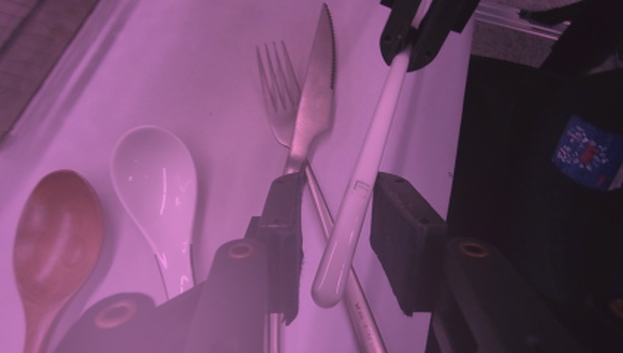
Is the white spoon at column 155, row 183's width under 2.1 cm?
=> No.
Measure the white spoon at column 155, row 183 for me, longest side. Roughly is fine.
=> Approx. 7 cm.
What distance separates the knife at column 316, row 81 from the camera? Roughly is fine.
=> Approx. 20 cm.
